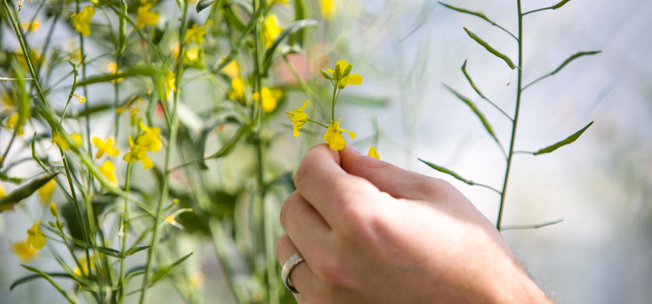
**What size is the silver ring at pixel column 289, row 269 along its longest edge? Measure in metres.**
0.022 m

**Estimate the camera's range to the flower cluster at pixel column 334, row 125. Measure in metres.**
0.254 m

**Work out how far the silver ring at pixel column 289, row 269 is from the camera's viewpoint. Measure in metres.**
0.266 m

**I'm curious how wide the flower cluster at pixel column 334, row 125 is. Measure in metres.**
0.048 m

**Straight-line distance, the silver ring at pixel column 289, row 269 to the flower cluster at pixel column 334, row 125? Measure in metres.**
0.092 m

